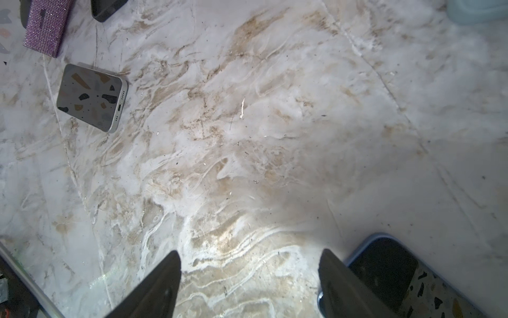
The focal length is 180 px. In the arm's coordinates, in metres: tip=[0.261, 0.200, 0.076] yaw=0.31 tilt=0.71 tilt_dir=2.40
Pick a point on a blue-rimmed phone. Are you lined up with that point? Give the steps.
Blue-rimmed phone: pixel (385, 272)
Spot straight below the gripper: (277, 231)
Error right in the image ≈ 0.072 m
Error up in the image ≈ -0.016 m
Image right, in the arm's axes = (cos(yaw), sin(yaw)) = (cos(0.31), sin(0.31)) = (0.952, 0.305)
Image up, in the arm's axes = (-sin(yaw), cos(yaw)) = (-0.305, 0.952)
Move = error right × image right + error up × image up = 0.072 × (0.952, 0.305) + (-0.016) × (-0.305, 0.952) = (0.073, 0.007) m
Goal = tip + move = (0.261, 0.200) + (0.073, 0.007) = (0.334, 0.207) m
Length of the move = √(0.073² + 0.007²) = 0.073 m
Lined up (within 0.02 m)? 0.073 ≥ 0.02, so no
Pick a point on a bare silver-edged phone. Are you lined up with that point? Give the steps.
Bare silver-edged phone: pixel (91, 97)
Spot straight below the gripper: (277, 231)
Error right in the image ≈ -0.258 m
Error up in the image ≈ 0.152 m
Image right, in the arm's axes = (cos(yaw), sin(yaw)) = (cos(0.31), sin(0.31)) = (0.952, 0.305)
Image up, in the arm's axes = (-sin(yaw), cos(yaw)) = (-0.305, 0.952)
Move = error right × image right + error up × image up = -0.258 × (0.952, 0.305) + 0.152 × (-0.305, 0.952) = (-0.292, 0.066) m
Goal = tip + move = (0.261, 0.200) + (-0.292, 0.066) = (-0.031, 0.266) m
Length of the move = √((-0.292)² + 0.066²) = 0.299 m
Lined up (within 0.02 m)? 0.299 ≥ 0.02, so no
